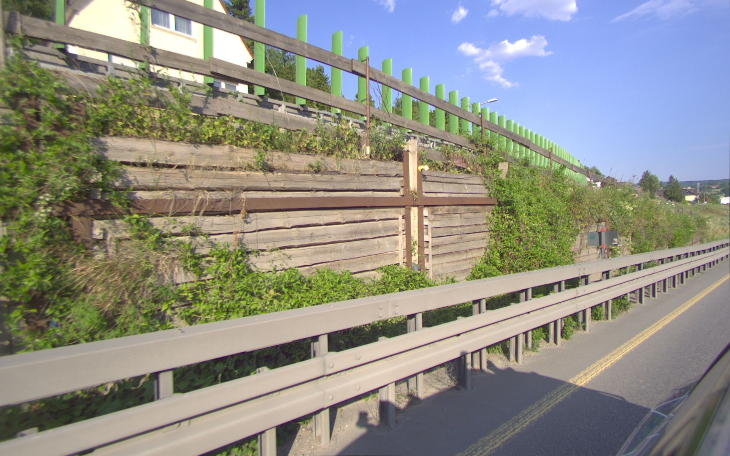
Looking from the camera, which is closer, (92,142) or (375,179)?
(92,142)

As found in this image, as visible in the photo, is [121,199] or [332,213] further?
[332,213]

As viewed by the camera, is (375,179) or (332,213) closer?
(332,213)

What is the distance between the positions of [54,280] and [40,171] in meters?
0.65

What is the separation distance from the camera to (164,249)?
287 cm

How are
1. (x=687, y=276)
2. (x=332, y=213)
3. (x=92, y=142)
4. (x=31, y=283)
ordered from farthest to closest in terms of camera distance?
(x=687, y=276), (x=332, y=213), (x=92, y=142), (x=31, y=283)

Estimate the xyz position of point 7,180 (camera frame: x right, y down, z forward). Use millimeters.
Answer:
(-2145, -252, 2297)

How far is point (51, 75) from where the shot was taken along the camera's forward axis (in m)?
2.52

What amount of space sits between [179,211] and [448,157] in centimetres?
390

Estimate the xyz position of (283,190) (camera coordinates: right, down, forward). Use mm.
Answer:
(-721, -298, 3536)

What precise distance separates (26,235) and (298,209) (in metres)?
1.97

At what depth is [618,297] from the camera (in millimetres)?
7231

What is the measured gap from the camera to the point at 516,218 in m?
6.05

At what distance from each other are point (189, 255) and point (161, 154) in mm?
767

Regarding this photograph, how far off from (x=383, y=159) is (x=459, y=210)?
5.30ft

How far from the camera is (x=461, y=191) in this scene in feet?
18.1

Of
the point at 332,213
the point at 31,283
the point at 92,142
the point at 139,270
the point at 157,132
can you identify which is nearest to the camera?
the point at 31,283

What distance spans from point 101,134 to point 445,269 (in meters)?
4.14

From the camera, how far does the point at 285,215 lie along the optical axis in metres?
3.54

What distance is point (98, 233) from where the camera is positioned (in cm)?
258

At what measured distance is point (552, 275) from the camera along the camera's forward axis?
15.7 feet

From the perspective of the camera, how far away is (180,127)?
9.90ft

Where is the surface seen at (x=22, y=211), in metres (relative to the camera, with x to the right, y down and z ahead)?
(-2.05, -0.07, 2.29)
